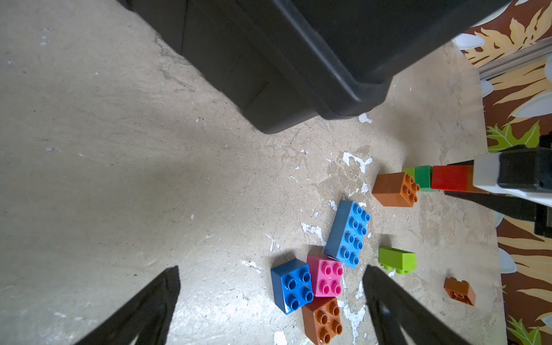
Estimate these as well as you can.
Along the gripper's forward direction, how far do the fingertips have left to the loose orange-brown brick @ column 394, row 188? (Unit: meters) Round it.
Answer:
Approximately 0.15 m.
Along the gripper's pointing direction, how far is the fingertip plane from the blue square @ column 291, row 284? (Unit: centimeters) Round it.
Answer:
Something like 5 cm.
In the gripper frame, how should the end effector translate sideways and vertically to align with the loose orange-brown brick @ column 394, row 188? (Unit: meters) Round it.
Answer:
In the tool frame, pointing the fingers straight at the loose orange-brown brick @ column 394, row 188 calls for a shift of 0.16 m to the right and 0.05 m down.
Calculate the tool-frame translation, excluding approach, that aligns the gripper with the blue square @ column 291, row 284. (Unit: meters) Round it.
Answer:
In the gripper's own frame, pointing the fingers straight at the blue square @ column 291, row 284 calls for a shift of 0.02 m to the right and 0.08 m down.
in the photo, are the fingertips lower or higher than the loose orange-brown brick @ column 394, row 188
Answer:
The fingertips are lower in the photo.
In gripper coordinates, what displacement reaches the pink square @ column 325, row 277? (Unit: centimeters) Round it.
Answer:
Measured from the fingertips in the gripper frame, the pink square @ column 325, row 277 lies 5 cm to the right, 9 cm down and 6 cm forward.
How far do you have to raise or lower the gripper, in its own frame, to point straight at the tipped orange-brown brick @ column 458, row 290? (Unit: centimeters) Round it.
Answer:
The up/down move of the end effector in its own frame that lines it up with the tipped orange-brown brick @ column 458, row 290 is 23 cm down.
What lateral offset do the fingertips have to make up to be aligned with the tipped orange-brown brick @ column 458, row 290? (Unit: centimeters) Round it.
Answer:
31 cm to the right or so.
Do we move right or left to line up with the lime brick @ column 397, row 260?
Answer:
Pretty sure it's right.
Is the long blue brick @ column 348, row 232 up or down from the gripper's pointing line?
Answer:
In the gripper's own frame, pointing straight at the long blue brick @ column 348, row 232 requires the gripper to move down.
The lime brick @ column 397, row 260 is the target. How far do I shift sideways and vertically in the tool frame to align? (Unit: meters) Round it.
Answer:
In the gripper's frame, pointing the fingers straight at the lime brick @ column 397, row 260 calls for a shift of 0.15 m to the right and 0.12 m down.
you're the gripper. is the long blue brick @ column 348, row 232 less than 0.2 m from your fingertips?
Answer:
Yes.
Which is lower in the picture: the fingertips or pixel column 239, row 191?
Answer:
In the picture, the fingertips appear lower than pixel column 239, row 191.
